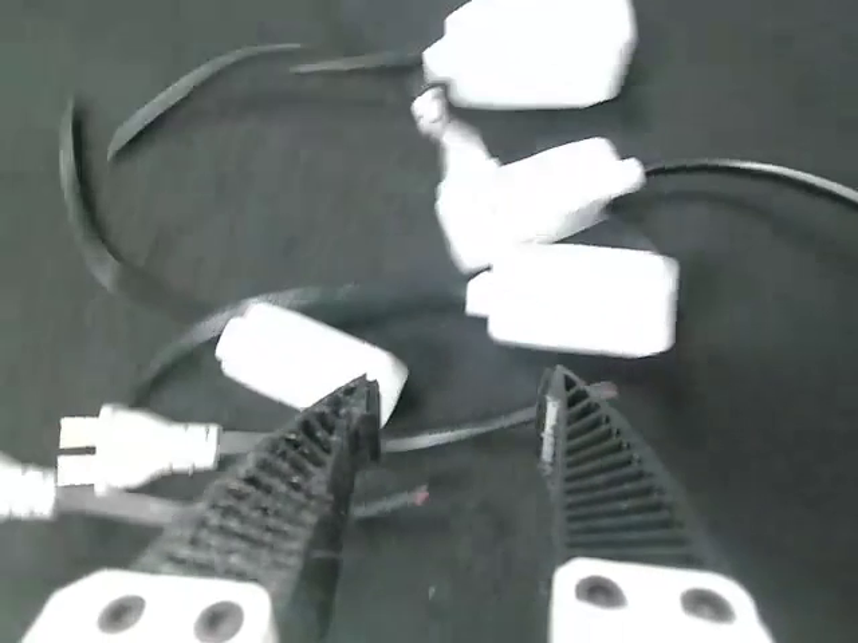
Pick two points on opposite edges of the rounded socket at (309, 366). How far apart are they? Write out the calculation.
True size ≈ 2.7 cm
Endpoints: (292, 408), (327, 325)
Size in pixels = √((327 − 292)² + (408 − 325)²) = 90 px
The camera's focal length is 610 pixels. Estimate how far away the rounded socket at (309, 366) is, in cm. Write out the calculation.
Distance from the camera = focal length × true size ÷ size in pixels = 610 × 2.7 ÷ 90 = 18.3 cm
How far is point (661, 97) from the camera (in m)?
0.201
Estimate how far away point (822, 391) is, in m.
0.182
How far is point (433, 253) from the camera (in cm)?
20.3
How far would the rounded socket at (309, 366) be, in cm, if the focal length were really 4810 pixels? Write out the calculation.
Distance from the camera = focal length × true size ÷ size in pixels = 4810 × 2.7 ÷ 90 = 144.3 cm
